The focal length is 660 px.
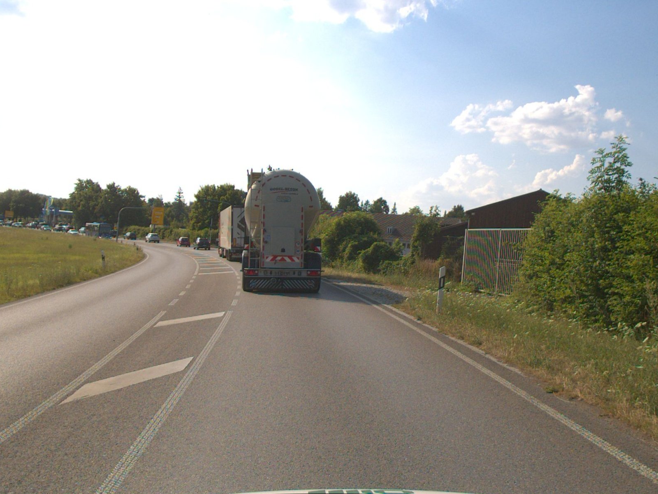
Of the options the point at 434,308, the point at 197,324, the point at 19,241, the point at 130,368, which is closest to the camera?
the point at 130,368

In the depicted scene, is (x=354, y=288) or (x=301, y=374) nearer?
(x=301, y=374)

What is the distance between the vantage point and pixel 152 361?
8.69m

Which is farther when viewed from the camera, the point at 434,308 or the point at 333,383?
the point at 434,308

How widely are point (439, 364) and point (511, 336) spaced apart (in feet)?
6.37

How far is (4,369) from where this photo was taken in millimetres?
8154

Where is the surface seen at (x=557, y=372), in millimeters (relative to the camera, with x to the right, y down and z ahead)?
(2726, 1428, 7951)

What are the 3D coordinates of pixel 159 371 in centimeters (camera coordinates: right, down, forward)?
(-203, 142, 797)

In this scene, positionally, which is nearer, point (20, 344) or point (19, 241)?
point (20, 344)

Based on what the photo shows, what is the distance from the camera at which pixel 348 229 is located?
41661mm

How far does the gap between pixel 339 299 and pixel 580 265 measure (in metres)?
6.94

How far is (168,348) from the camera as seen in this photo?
9663 millimetres

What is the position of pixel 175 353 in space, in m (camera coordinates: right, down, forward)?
(-2.16, 1.42, 9.31)

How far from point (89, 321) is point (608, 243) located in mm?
10249

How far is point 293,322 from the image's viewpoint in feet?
43.4

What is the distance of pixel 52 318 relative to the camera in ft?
44.2

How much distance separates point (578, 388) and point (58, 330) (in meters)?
8.62

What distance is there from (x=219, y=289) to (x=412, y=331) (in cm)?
1084

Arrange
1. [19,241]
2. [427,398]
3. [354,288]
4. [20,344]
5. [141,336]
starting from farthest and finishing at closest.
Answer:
[19,241], [354,288], [141,336], [20,344], [427,398]

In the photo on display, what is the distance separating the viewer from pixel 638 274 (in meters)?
12.0

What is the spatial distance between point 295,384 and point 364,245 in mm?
33314

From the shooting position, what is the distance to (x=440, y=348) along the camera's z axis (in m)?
10.1

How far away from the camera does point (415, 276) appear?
28157mm
